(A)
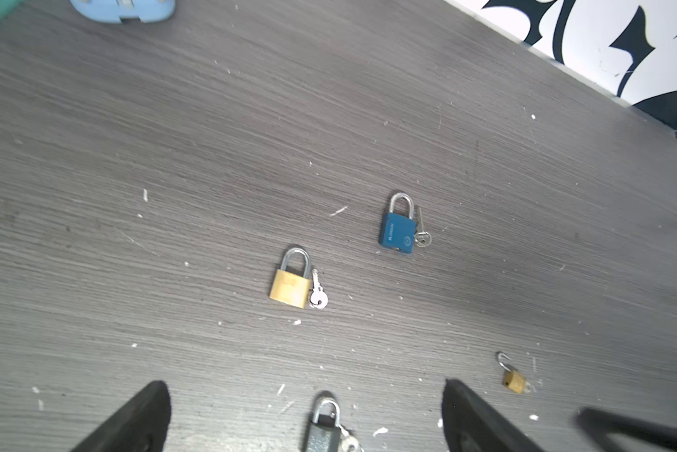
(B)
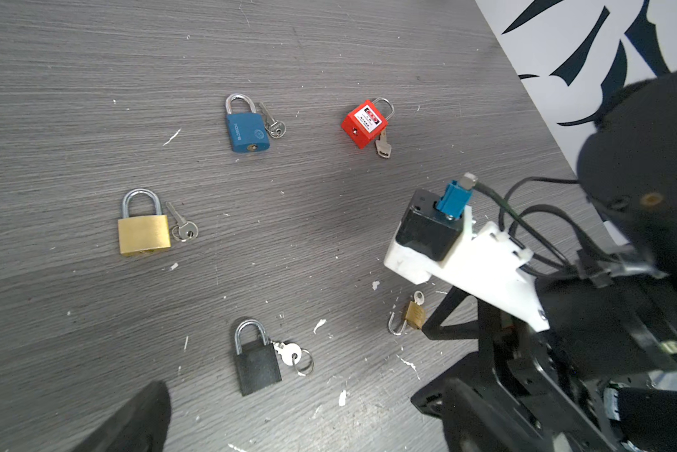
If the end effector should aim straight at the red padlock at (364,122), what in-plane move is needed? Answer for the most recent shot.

0.078 metres to the right / 0.053 metres up.

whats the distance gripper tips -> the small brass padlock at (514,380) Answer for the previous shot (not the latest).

Roughly 0.359 metres.

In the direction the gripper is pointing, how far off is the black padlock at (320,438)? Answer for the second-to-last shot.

Roughly 0.090 metres.

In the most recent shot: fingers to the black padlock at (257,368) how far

Roughly 0.134 metres.

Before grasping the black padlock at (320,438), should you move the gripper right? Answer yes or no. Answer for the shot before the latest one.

Yes.

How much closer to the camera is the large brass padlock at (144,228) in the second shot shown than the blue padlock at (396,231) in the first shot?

0.085 metres.

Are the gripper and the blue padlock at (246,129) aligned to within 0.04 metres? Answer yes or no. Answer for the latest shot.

No.

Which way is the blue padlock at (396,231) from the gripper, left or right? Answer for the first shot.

Right.

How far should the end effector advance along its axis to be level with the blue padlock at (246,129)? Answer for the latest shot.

Roughly 0.236 metres.

